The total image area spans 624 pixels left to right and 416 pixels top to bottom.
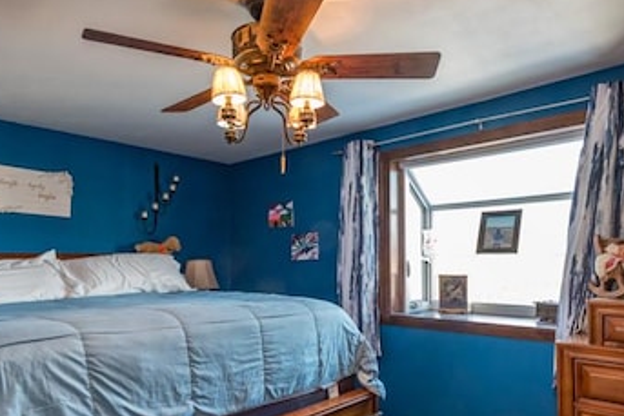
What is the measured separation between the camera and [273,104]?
2.10 meters

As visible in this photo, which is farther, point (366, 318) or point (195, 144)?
point (195, 144)

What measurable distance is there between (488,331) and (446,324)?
0.30 meters

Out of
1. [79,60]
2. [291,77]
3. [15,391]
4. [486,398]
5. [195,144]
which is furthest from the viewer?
[195,144]

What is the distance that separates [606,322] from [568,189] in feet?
3.68

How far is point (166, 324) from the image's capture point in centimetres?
184

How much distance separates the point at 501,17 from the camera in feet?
7.36

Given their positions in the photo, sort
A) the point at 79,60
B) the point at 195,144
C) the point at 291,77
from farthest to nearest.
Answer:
the point at 195,144 > the point at 79,60 > the point at 291,77

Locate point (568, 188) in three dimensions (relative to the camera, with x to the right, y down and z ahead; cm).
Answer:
(161, -11, 317)

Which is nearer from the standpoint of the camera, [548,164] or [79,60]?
[79,60]

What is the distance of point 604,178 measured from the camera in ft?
8.80

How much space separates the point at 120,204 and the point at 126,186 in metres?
0.17

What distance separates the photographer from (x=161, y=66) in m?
2.63

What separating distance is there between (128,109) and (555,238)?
293 cm

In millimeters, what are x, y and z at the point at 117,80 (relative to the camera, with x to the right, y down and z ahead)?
(-1112, -709, 2820)

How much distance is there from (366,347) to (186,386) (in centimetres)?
117

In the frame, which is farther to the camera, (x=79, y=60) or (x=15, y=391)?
(x=79, y=60)

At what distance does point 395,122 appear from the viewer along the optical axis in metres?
3.75

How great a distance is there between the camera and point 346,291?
3706 millimetres

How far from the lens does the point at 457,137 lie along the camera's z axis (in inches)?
134

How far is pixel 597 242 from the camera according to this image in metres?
2.51

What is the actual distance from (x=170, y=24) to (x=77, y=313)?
4.23 feet

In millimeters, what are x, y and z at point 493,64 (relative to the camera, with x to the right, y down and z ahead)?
(962, -747, 2737)
